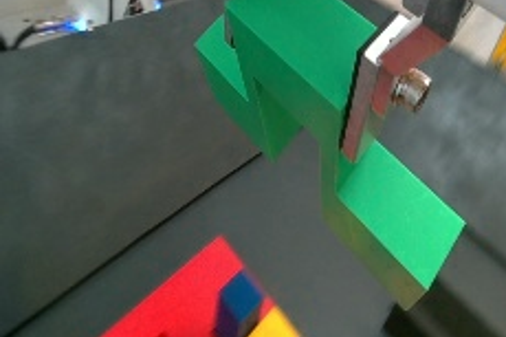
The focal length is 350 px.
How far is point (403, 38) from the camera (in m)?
0.096
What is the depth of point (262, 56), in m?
0.144
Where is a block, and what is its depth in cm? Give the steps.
Position in the image: (238, 302)
Endpoints: (216, 331), (258, 289)
Apparent size = sqrt((258 - 216)^2 + (331 - 289)^2) = 59 px
Real size: about 5.3 cm
Depth = focal length * real size / apparent size = 350 * 5.3 / 59 = 31.4 cm
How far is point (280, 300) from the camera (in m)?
0.433
